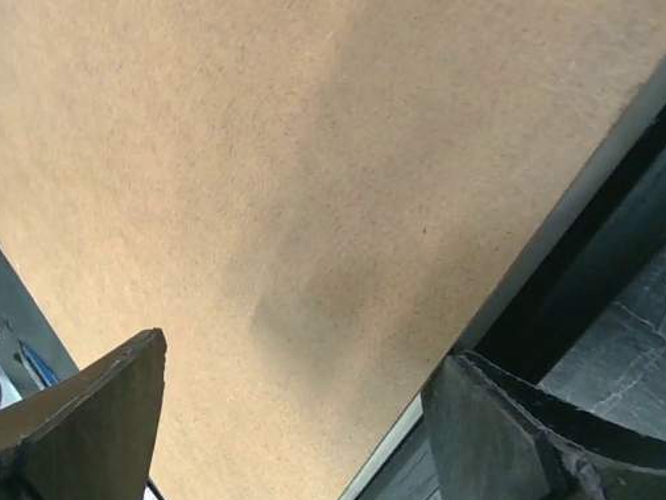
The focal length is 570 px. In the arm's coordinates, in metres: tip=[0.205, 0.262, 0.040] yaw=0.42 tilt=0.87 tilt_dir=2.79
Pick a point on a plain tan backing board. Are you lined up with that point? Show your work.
Plain tan backing board: pixel (264, 145)
Going straight down, the gripper lands at: (342, 315)
Error right in the picture ≈ -0.028 m
Error up in the picture ≈ 0.047 m
Picture right, in the arm's axes = (cos(yaw), sin(yaw)) = (cos(0.42), sin(0.42)) = (0.913, 0.408)
Picture up, in the arm's axes = (-sin(yaw), cos(yaw)) = (-0.408, 0.913)
Move = error right × picture right + error up × picture up = -0.028 × (0.913, 0.408) + 0.047 × (-0.408, 0.913) = (-0.045, 0.031) m
Target = tip + move = (0.205, 0.262) + (-0.045, 0.031) = (0.160, 0.293) m
Distance to move = √((-0.045)² + 0.031²) = 0.055 m
Lined up (within 0.02 m)? 0.055 ≥ 0.02, so no
